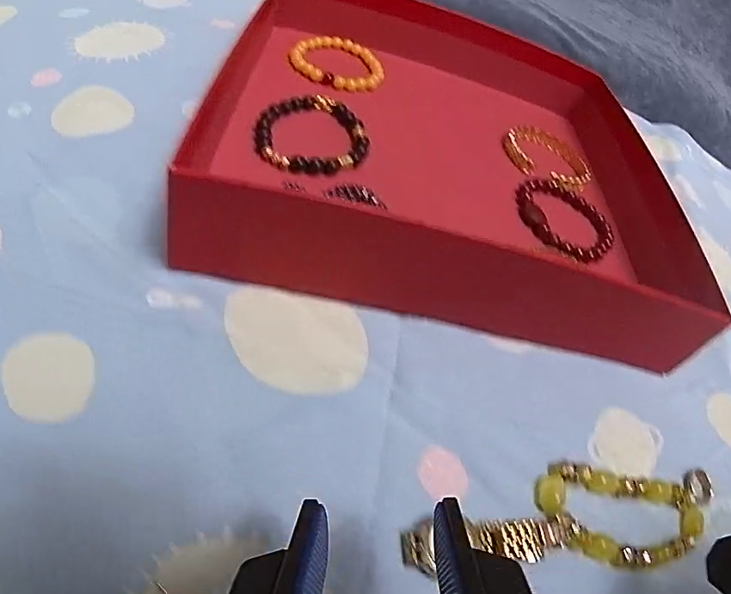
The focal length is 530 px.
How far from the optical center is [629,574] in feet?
0.536

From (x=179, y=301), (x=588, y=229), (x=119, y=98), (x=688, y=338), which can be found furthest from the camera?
(x=588, y=229)

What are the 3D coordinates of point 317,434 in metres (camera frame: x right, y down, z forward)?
(-0.016, 0.044, 0.168)

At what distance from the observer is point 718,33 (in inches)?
39.50

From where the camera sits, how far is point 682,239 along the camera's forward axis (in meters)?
0.247

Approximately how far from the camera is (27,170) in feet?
0.667

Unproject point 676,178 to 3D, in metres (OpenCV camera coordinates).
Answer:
(0.266, -0.112, 0.396)

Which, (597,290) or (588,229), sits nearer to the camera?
(597,290)

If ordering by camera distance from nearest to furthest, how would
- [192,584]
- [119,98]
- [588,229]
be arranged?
[192,584] < [119,98] < [588,229]

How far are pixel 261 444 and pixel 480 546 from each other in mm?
79

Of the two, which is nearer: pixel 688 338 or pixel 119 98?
pixel 688 338

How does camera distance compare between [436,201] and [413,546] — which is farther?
[436,201]

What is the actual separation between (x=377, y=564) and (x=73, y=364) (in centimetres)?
11.8

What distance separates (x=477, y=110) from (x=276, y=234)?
0.223m

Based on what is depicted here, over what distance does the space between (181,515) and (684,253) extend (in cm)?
26.1

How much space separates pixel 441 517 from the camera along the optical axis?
0.110 meters

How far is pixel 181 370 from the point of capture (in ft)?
0.549

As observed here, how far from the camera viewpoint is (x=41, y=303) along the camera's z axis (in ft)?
0.545

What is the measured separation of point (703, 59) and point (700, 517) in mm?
1246

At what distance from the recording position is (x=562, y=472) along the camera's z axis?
184mm

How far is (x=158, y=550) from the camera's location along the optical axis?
0.426 ft

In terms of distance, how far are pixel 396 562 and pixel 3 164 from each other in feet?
0.784

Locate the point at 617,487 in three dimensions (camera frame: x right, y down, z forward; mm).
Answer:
(103, 75, 187)
